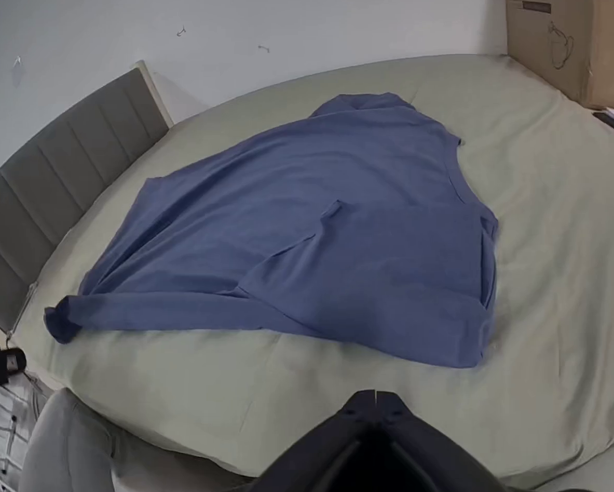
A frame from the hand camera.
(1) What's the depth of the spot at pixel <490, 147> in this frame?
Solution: 34.8 cm.
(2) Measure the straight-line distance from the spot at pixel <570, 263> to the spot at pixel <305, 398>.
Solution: 25.9 cm.
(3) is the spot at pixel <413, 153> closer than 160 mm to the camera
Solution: No.
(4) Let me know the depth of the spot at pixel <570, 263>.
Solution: 19.0 cm.
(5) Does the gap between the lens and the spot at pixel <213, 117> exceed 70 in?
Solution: No.
